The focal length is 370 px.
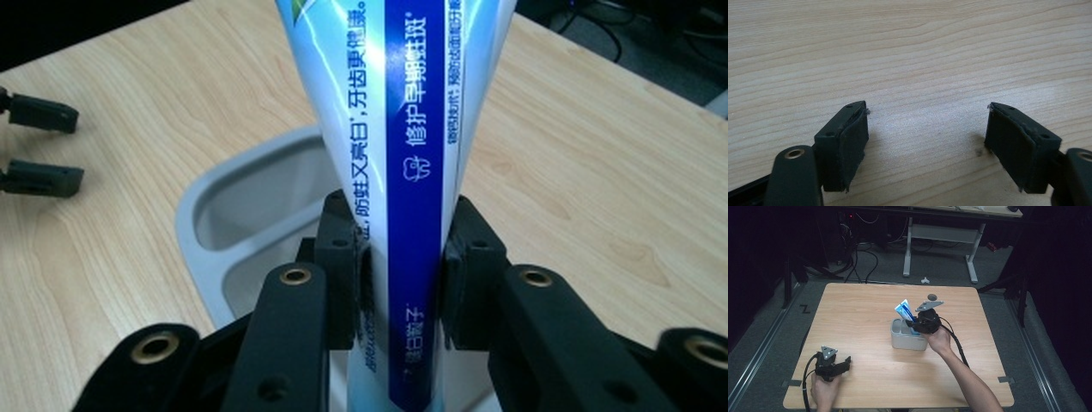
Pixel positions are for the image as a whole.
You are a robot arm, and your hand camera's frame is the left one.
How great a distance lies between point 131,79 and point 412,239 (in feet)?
1.19

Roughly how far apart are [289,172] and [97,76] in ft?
1.02

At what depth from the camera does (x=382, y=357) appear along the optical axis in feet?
0.29

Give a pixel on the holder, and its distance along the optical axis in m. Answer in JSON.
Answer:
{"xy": [206, 213], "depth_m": 0.132}

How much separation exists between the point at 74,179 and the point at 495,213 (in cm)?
29.1

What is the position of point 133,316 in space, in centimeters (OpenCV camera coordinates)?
(-13.7, 6.6, 22.0)

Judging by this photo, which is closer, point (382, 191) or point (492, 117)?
point (382, 191)

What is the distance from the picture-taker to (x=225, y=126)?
30.4 centimetres

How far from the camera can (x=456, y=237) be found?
0.08 metres

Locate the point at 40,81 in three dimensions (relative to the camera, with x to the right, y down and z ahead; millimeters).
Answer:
(-296, -114, 339)

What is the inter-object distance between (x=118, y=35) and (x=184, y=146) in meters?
0.19

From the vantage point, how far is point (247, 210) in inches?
5.51

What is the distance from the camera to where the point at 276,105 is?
1.033 ft

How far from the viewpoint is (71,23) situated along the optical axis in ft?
1.59

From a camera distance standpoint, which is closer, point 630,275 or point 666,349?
point 666,349

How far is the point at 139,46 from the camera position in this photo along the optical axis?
366 millimetres

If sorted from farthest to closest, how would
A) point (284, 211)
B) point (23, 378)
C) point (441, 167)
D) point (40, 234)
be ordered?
1. point (40, 234)
2. point (23, 378)
3. point (284, 211)
4. point (441, 167)

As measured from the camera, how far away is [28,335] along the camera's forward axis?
0.21 m
